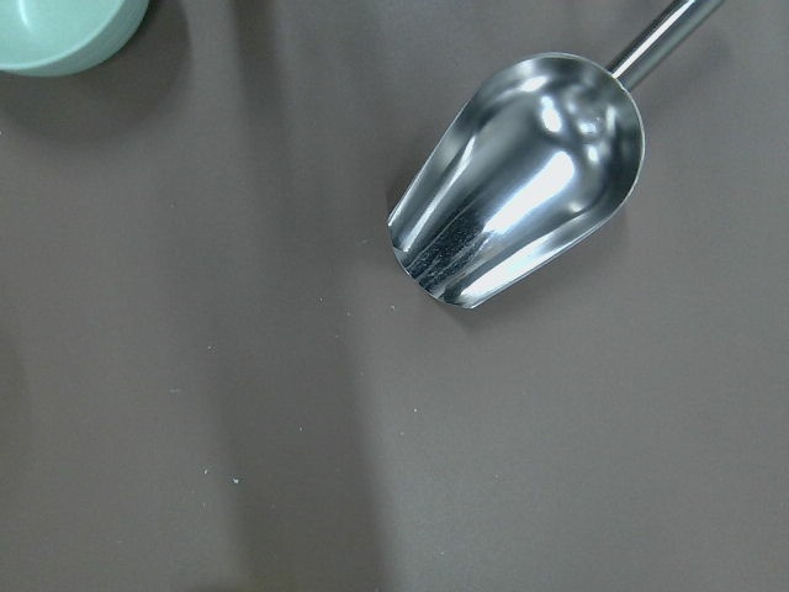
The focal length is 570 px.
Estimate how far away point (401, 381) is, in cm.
34.2
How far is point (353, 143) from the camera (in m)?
0.34
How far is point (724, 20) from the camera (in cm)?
32.9
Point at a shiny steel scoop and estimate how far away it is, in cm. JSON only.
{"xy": [531, 173], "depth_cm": 31.3}
